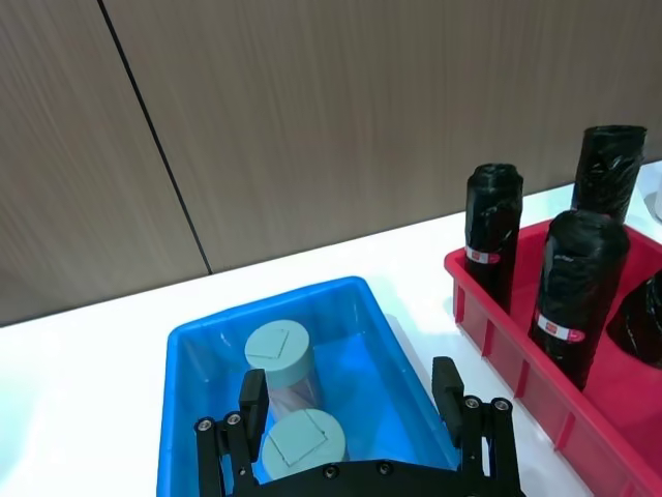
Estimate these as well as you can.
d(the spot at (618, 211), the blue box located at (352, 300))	244 mm.
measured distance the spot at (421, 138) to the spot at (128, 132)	320 mm.
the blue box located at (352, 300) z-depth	382 mm.
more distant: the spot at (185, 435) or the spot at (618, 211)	The spot at (618, 211).
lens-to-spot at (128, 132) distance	402 mm.
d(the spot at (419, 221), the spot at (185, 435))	382 mm.
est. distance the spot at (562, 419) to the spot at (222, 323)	268 mm.
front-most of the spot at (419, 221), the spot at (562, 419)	The spot at (562, 419).
